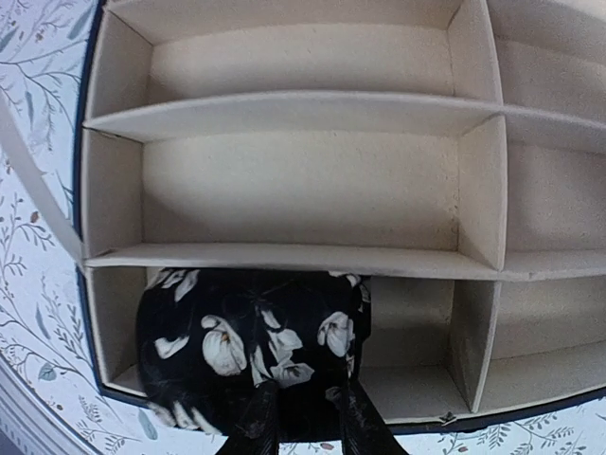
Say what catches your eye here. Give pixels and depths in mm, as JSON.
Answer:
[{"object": "box", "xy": [285, 105], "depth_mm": 109}]

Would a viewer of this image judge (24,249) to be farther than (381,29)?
Yes

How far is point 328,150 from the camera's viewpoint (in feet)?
0.486

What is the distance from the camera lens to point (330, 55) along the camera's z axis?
0.144 m

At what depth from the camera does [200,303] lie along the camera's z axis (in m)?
0.091

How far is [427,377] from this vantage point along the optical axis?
0.135m

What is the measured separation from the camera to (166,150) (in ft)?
0.511

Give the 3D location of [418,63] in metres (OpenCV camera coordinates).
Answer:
(0.056, -0.080, 0.140)

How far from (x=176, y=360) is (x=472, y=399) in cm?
11.1

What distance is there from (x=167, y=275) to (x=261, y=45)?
0.396 feet

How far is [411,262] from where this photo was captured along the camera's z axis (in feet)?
0.378

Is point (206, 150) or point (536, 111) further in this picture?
point (206, 150)

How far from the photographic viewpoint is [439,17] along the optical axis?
0.125m

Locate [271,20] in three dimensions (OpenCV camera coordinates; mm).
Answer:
(-17, -103, 140)

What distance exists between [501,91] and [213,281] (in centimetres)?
11.7

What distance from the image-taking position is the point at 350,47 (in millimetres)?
143

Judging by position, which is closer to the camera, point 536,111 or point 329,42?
point 536,111

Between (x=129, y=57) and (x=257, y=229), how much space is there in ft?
0.361
